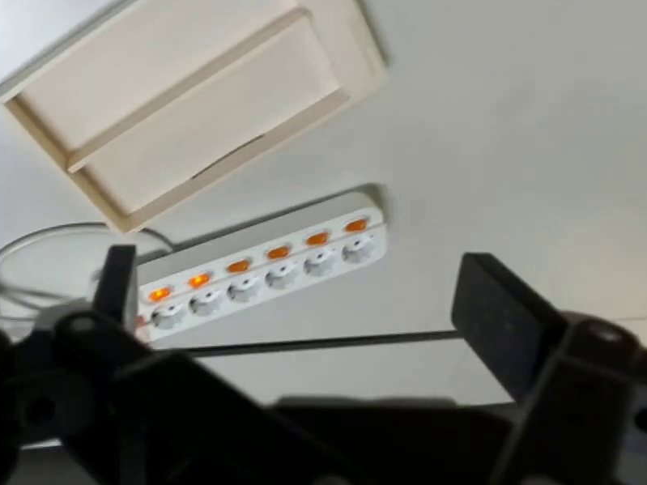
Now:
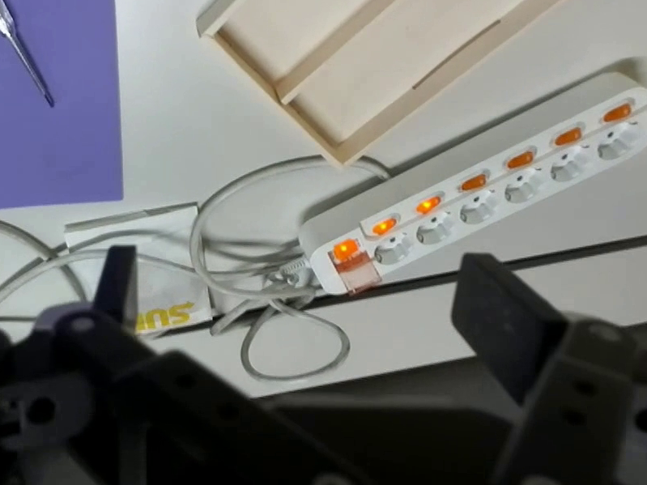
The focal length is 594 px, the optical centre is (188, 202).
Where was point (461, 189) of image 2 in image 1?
[228, 270]
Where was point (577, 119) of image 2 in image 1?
[325, 225]
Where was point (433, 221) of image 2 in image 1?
[208, 296]
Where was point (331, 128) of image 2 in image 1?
[121, 201]
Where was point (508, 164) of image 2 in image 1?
[268, 254]
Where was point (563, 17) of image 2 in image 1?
[318, 140]
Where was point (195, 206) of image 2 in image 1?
out of view
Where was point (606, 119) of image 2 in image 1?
[348, 229]
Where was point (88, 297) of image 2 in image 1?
out of view
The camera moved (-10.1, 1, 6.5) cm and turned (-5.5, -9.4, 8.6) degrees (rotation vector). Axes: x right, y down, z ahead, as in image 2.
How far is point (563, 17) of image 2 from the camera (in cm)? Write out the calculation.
In image 1: (318, 140)
Lens distortion: small
Corrected for the turn = (318, 140) rotated by (5.5, 9.4, -8.6) degrees = (412, 49)
Disparity in x = 412 − 563 = -151 px
Pixels from centre = 412 − 188 = 224 px
Depth = (focal length × move right − pixels from centre × move ahead) / disparity = (594 × (-10.1) − 224 × 6.5) / (-151) = (-5999.4 − 1456) / (-151) = -7455.4 / (-151) = 49.4 cm
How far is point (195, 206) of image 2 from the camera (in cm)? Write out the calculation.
In image 1: out of view, so can't triangulate
Estimated depth ≈ 55.4 cm
